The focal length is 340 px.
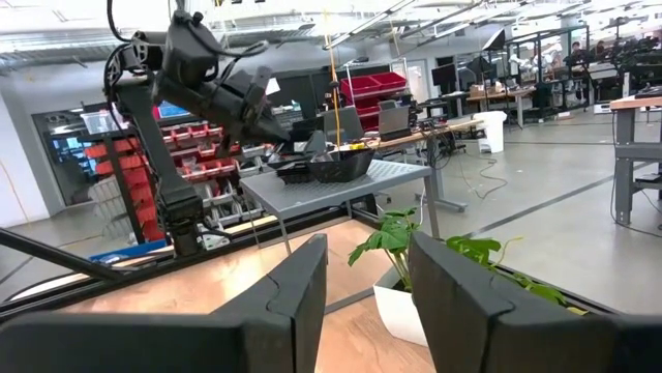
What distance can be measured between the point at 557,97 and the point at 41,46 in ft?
22.507

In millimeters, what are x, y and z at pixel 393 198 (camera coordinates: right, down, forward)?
(653, 110, 3564)

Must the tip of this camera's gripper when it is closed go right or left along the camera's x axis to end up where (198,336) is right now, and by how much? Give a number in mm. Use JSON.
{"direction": "left", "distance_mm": 25}

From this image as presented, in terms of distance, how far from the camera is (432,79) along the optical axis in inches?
197.53

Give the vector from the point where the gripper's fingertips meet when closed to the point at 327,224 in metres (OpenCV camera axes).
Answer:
(-0.022, 0.065, 0.667)

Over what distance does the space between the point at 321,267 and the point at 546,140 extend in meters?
5.662

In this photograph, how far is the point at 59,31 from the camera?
3.433 m

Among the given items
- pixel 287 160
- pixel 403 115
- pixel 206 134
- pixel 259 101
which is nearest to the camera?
pixel 259 101

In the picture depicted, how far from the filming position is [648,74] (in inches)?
88.77

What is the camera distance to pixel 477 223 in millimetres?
2622

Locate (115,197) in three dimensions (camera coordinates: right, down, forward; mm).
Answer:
(-1545, 66, 2347)

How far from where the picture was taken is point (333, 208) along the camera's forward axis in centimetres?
81.0

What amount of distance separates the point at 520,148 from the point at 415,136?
109.97 inches

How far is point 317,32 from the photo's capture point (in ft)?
14.870

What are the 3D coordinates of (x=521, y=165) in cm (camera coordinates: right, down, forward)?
(223.6, -27.0, 390.4)

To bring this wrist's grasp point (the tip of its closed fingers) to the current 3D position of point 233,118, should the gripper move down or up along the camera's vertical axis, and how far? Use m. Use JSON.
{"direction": "up", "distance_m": 0.124}

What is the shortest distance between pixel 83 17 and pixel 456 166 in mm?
4559

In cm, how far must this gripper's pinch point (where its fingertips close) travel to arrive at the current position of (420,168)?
39.4

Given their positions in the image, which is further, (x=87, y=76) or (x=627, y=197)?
(x=87, y=76)

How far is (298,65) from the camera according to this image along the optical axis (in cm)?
461.8

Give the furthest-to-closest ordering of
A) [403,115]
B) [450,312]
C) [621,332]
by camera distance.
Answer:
1. [403,115]
2. [450,312]
3. [621,332]

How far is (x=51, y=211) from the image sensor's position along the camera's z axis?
13.426 feet

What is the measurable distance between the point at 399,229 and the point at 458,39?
220.94 inches

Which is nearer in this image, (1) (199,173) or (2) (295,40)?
(1) (199,173)

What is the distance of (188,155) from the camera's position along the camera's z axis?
6.952ft

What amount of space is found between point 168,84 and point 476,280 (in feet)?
1.651
